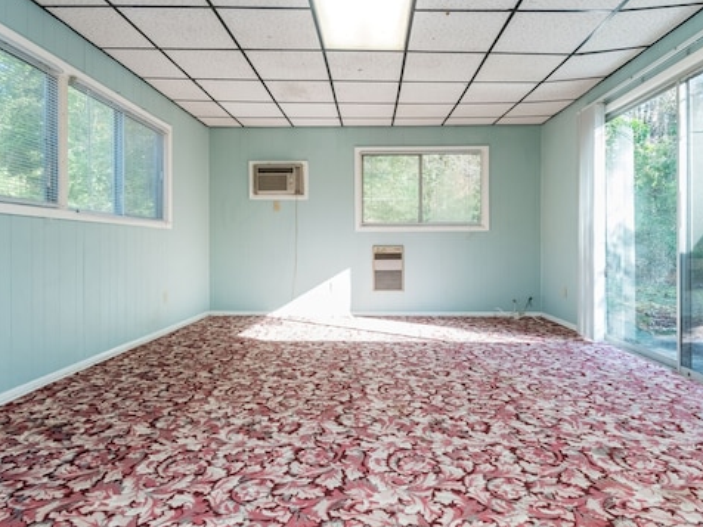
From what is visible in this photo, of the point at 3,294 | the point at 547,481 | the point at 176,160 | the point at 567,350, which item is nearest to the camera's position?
the point at 547,481

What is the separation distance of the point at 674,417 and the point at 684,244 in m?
1.47

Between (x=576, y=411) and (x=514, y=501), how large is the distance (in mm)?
1149

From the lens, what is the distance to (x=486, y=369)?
3365 millimetres

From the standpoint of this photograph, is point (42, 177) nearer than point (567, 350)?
Yes

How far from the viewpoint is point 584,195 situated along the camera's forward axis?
443 cm

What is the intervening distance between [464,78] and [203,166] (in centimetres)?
373

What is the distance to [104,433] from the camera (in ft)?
7.50

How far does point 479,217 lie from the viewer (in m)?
6.05

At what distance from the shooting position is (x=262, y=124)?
6006 millimetres

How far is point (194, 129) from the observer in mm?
5747

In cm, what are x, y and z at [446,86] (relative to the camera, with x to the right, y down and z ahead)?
(103, -190, 448)

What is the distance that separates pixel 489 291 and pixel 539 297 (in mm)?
711

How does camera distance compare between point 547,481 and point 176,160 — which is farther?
point 176,160

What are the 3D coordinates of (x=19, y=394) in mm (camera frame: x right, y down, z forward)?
(-2158, 857, 2861)

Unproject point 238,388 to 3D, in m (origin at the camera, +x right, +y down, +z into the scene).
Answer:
(-0.78, 0.87, 2.99)

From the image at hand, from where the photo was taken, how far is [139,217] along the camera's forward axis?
14.7 ft

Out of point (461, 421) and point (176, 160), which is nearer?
point (461, 421)

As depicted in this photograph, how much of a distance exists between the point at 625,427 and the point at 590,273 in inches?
97.5

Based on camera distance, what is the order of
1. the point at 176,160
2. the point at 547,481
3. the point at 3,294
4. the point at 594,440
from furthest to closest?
the point at 176,160
the point at 3,294
the point at 594,440
the point at 547,481

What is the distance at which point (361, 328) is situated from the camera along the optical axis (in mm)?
5190

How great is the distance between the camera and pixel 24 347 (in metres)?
2.93

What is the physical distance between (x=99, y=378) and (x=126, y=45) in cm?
276
